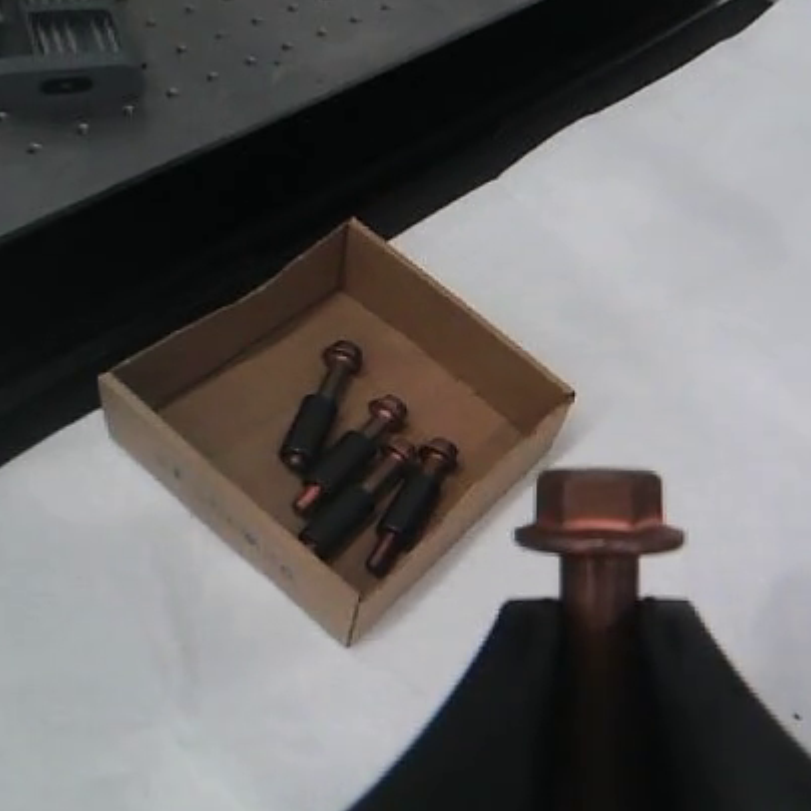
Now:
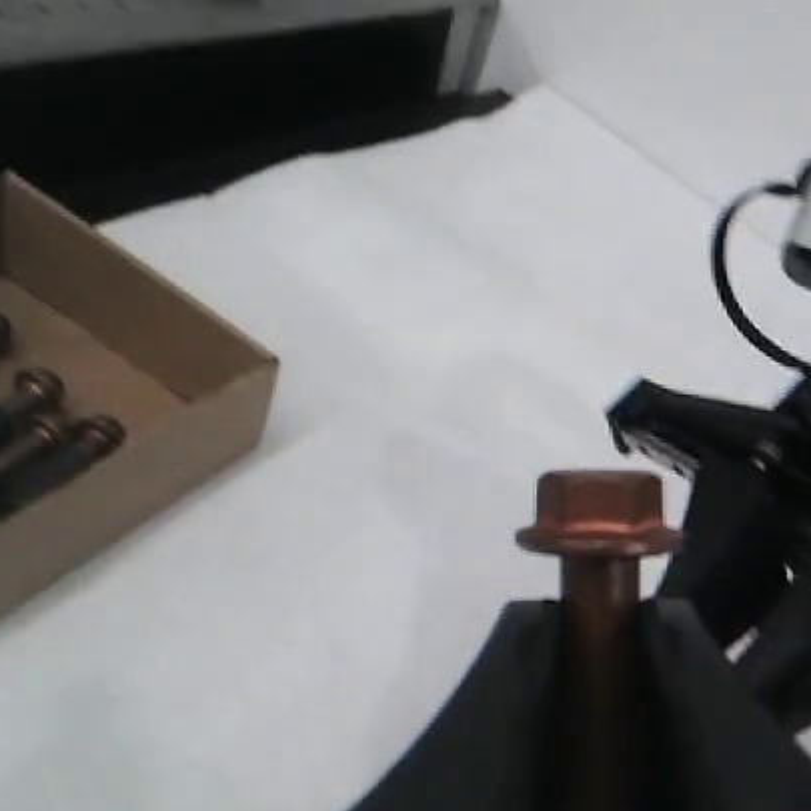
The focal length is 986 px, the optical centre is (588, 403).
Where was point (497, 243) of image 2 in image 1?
[752, 202]
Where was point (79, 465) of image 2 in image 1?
[426, 486]
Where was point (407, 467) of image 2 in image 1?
[673, 466]
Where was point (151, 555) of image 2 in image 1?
[481, 560]
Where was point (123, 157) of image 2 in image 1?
[420, 140]
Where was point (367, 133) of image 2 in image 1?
[627, 74]
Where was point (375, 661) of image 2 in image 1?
hidden
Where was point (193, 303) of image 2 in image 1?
[504, 343]
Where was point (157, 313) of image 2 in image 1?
[474, 345]
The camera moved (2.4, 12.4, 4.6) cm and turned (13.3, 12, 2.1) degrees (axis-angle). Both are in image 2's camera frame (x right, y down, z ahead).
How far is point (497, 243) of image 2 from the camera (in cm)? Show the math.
Same point in image 1: (752, 202)
Lens distortion: small
With the camera's turn undone = (752, 202) rotated by (-13.3, -12, -2.1) degrees = (539, 433)
Shift in y = 433 − 243 = 190 px
Pixels from centre = 433 − 403 = 30 px
Depth = (focal length × move down − pixels from centre × move ahead) ÷ shift = (986 × 12.4 − 30 × 4.6) ÷ 190 = (12226.4 − 138) ÷ 190 = 12088.4 ÷ 190 = 63.6 cm
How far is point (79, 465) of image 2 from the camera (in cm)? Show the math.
Same point in image 1: (426, 486)
Lens distortion: small
With the camera's turn undone = (426, 486) rotated by (-13.3, -12, -2.1) degrees = (196, 750)
Shift in y = 750 − 465 = 285 px
Pixels from centre = 750 − 403 = 347 px
Depth = (focal length × move down − pixels from centre × move ahead) ÷ shift = (986 × 12.4 − 347 × 4.6) ÷ 285 = (12226.4 − 1596.2) ÷ 285 = 10630.2 ÷ 285 = 37.3 cm
